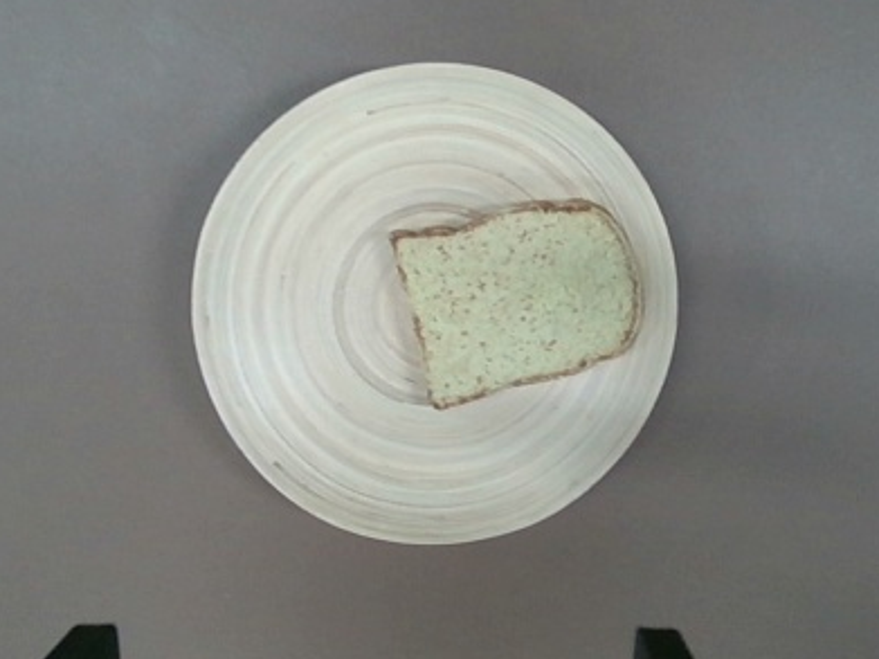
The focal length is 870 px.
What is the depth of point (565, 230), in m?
0.532
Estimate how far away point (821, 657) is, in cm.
64.6
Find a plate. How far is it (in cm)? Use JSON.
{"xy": [306, 349], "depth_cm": 56.1}
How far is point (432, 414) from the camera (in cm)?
57.7
